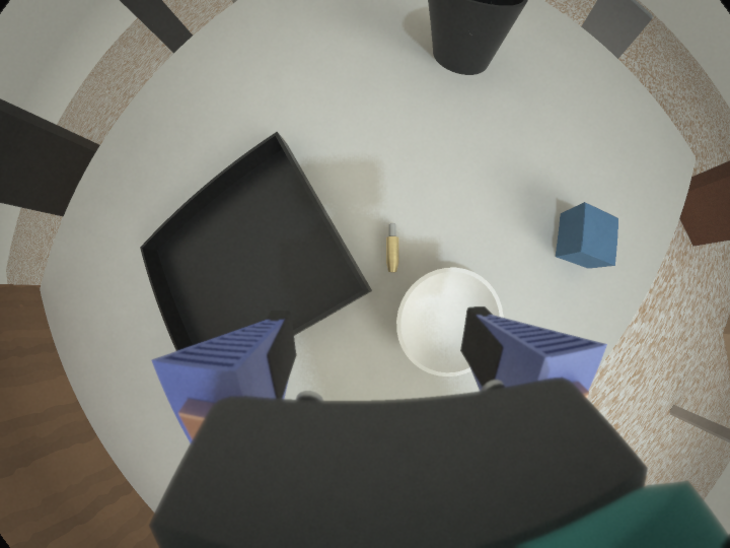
How big is the gap between the gripper tips and the plug? A rough figure will do.
Approximately 5 in.
How should I move — left/right, up/down — so the gripper aims at the cube? A rough figure will do.
6 in right and 1 in up should do it.
From the tips of the fingers, how far is it to the tray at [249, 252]? A rough figure will do.
roughly 7 in
